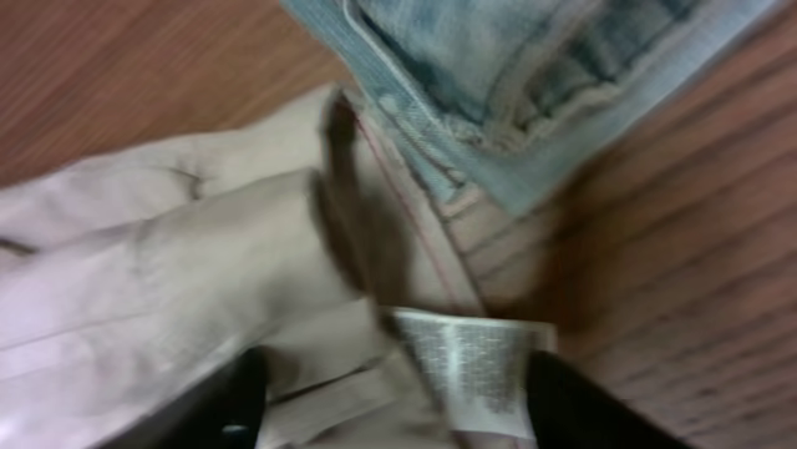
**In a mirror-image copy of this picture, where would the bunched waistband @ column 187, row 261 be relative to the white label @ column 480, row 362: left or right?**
Right.

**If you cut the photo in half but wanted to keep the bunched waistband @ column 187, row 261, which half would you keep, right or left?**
Left.

